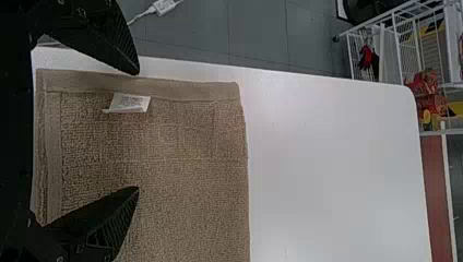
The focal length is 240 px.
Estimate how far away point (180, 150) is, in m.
0.214
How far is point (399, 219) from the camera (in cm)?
38.1
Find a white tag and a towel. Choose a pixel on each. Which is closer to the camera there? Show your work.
White tag: pixel (129, 103), depth ≈ 19.4 cm
Towel: pixel (186, 164), depth ≈ 21.5 cm
Compare the depths: 19.4 < 21.5
Closer: white tag
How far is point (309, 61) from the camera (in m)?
1.494
